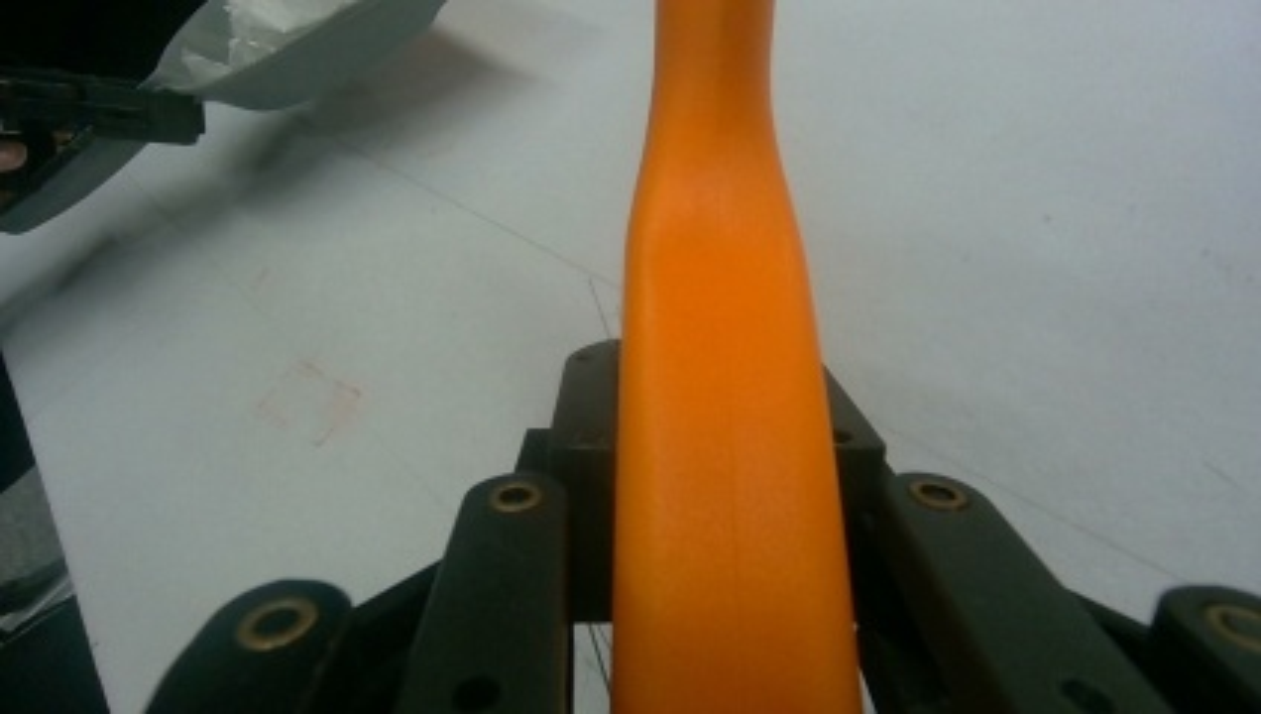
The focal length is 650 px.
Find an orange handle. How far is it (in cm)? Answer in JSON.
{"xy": [733, 644], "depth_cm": 6.3}
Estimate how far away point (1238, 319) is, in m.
0.16
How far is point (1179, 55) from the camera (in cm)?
21.0
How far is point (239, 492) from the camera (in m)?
0.23
